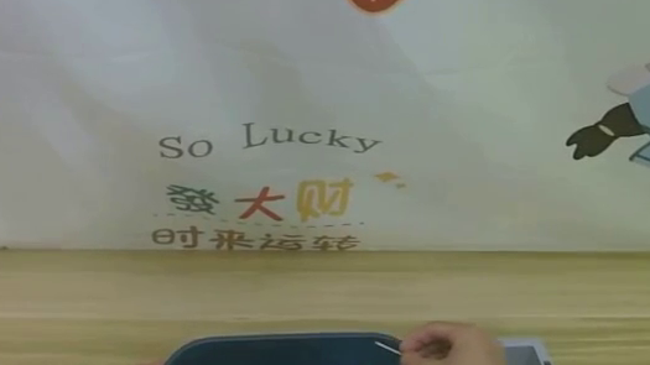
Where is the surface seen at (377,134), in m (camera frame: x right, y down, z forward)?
(0.049, -0.052, 0.616)

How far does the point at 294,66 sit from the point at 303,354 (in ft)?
1.06

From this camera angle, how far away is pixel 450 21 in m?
0.49

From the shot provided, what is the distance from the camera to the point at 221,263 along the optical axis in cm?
78.1

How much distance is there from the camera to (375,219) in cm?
74.8

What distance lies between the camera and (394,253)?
81.8 centimetres

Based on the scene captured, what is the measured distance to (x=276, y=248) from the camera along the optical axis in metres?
0.80

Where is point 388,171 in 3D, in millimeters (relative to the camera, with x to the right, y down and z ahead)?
(64, -13, 672)

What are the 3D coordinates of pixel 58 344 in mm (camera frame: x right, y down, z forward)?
(-275, 186, 659)

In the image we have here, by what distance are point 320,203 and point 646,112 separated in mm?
321

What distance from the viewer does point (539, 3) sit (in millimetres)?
489

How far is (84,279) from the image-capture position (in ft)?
2.43

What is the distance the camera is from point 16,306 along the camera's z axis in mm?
695

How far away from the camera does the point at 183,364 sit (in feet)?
2.17
